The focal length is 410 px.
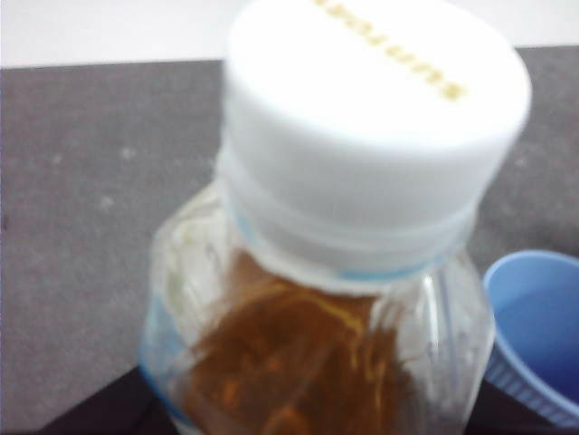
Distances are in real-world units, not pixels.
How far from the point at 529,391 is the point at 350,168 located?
0.565ft

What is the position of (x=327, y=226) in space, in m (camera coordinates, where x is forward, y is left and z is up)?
(0.290, -0.022, -0.005)

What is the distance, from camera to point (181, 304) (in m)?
0.251

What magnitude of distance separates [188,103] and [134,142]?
94 millimetres

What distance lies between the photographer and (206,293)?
25.7cm

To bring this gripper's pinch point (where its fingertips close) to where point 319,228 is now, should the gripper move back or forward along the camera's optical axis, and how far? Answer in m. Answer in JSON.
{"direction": "forward", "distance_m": 0.164}

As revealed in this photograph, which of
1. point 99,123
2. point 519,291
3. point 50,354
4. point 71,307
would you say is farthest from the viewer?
point 99,123

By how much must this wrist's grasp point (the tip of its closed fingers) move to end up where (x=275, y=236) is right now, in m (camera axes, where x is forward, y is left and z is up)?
(0.163, 0.016, 0.017)

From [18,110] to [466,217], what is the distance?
473 mm

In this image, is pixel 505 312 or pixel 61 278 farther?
pixel 61 278

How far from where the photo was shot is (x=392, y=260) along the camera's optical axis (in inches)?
11.43

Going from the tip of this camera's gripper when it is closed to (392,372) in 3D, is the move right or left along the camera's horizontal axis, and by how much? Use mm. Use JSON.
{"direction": "right", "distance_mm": 22}

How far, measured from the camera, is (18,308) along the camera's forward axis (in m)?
0.280

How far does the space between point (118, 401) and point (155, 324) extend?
0.689ft

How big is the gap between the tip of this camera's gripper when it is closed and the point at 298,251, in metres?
0.158

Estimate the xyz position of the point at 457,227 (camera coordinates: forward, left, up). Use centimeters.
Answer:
(35.1, -13.7, -0.7)

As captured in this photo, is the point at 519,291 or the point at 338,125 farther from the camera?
the point at 338,125

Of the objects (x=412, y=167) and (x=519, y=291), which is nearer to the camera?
(x=519, y=291)

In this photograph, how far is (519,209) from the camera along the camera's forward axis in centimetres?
39.7

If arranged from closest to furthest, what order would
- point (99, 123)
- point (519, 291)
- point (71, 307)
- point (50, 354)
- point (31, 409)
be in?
point (519, 291) → point (31, 409) → point (50, 354) → point (71, 307) → point (99, 123)

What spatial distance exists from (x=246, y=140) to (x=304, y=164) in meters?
0.050

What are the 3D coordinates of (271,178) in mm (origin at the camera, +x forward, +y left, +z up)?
(289, 17, 28)

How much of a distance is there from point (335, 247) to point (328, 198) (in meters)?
0.035

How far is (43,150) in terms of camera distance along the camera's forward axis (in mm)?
400

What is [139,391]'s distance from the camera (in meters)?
0.078

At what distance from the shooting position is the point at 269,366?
113 millimetres

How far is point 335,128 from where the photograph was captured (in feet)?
0.909
